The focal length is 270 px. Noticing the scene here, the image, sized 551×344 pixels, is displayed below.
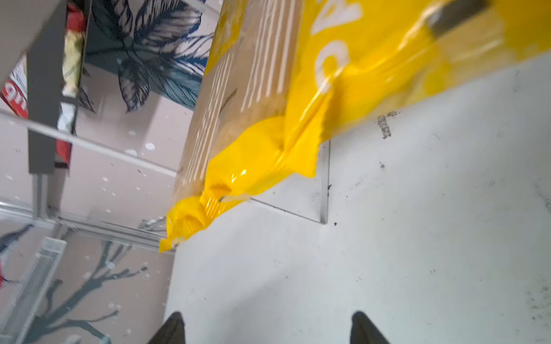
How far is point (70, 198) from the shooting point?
0.783 metres

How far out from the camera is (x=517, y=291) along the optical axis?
0.558 feet

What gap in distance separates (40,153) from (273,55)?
20.02 inches

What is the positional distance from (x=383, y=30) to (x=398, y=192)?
230 millimetres

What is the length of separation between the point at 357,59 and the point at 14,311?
93.3 cm

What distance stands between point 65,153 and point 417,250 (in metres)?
0.542

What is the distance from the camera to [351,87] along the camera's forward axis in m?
0.066

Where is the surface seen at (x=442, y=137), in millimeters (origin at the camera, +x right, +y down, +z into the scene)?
(147, -29, 242)

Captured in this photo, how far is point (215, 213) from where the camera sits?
0.502 feet

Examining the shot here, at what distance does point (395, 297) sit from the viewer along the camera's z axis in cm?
23.3

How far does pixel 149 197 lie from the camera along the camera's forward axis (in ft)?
2.645

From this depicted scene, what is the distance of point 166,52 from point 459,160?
50.3 cm

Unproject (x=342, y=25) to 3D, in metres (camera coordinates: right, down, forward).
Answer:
(0.016, -0.034, 0.067)

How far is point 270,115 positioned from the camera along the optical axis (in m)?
0.101

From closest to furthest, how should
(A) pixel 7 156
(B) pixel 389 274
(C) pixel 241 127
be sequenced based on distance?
(C) pixel 241 127, (B) pixel 389 274, (A) pixel 7 156

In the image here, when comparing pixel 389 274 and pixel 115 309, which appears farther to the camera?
pixel 115 309

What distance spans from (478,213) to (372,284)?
0.106m

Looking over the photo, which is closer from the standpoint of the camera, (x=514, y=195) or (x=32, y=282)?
(x=514, y=195)

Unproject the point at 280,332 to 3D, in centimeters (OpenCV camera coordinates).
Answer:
(0.5, 19.1, 34.1)

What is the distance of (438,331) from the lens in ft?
0.651

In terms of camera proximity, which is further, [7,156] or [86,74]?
[7,156]

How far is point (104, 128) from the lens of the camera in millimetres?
620

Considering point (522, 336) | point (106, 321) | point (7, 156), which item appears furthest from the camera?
point (106, 321)
